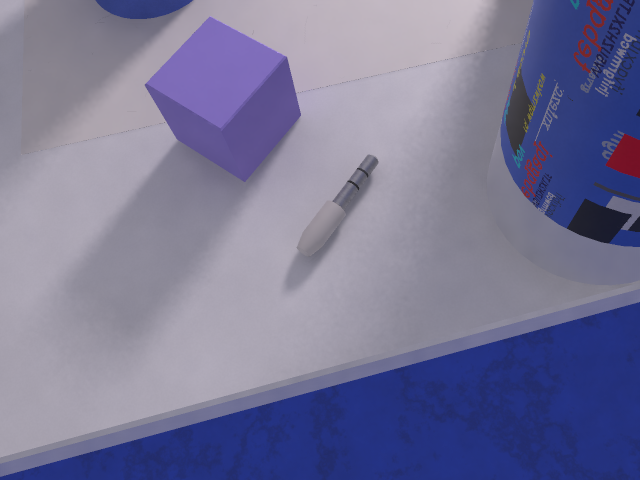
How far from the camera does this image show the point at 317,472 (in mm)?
1059

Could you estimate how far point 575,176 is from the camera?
7.47 inches

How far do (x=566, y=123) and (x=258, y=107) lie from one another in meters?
0.130

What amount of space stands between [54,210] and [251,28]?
13.6 cm

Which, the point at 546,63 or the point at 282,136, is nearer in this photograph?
the point at 546,63

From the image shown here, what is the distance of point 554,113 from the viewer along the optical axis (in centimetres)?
17.9

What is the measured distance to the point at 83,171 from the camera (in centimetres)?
29.8

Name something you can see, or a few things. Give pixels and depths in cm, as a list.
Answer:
- plug [334,210]: 26.3 cm

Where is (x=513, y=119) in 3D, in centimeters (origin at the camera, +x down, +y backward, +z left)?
(-4.1, -21.1, -6.6)

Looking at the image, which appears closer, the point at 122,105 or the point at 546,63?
the point at 546,63

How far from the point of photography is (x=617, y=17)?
0.137 metres

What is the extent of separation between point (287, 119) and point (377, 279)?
0.287 ft

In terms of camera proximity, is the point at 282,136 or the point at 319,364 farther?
the point at 282,136

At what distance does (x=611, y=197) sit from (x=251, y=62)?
150 millimetres

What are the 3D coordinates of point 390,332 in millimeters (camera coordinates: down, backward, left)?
(38, -250, -29)

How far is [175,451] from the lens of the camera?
110.0 centimetres

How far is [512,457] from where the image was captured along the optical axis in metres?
1.033

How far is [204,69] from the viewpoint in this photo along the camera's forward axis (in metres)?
0.259
